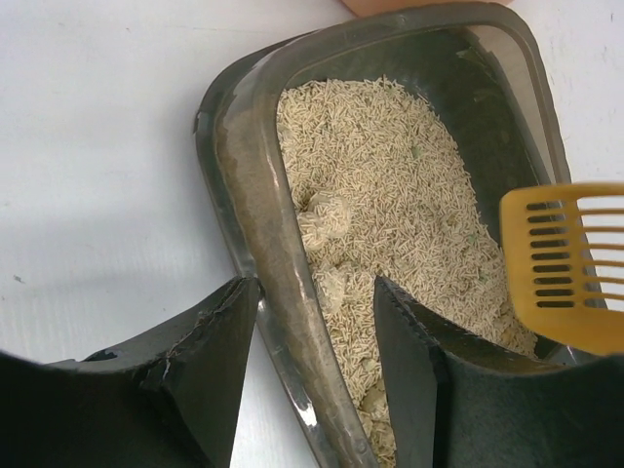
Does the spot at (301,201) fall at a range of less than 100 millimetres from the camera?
No.

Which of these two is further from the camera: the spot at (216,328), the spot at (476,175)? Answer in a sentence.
Depth comparison of the spot at (216,328) and the spot at (476,175): the farther is the spot at (476,175).

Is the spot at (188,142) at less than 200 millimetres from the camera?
No.

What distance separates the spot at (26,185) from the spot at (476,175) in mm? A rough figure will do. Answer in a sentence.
A string stretched from the spot at (26,185) to the spot at (476,175) would measure 359 millimetres.

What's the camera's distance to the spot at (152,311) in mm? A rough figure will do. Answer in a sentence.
In this image, the depth of the spot at (152,311) is roughly 260 millimetres.

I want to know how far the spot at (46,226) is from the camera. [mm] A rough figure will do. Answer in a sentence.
In this image, the depth of the spot at (46,226) is roughly 243 millimetres.

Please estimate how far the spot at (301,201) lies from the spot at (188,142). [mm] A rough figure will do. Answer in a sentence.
The vector from the spot at (301,201) to the spot at (188,142) has a length of 94 millimetres.

